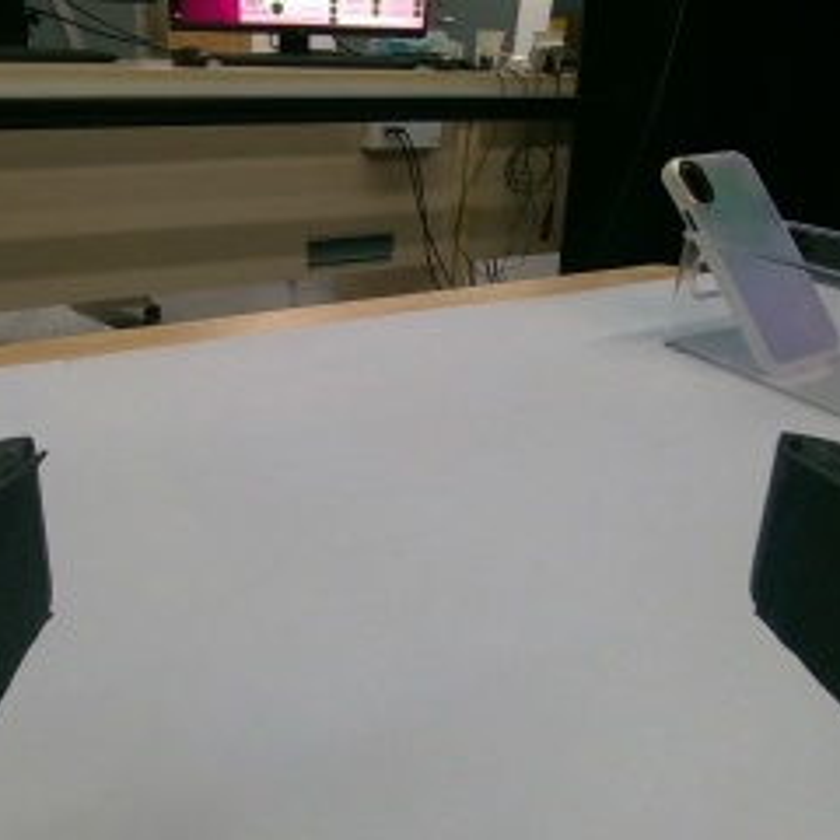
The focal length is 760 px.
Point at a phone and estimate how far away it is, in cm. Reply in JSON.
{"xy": [715, 183], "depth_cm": 47.1}
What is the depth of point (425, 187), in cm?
161.7
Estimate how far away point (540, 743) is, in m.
0.206
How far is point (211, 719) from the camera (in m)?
0.211
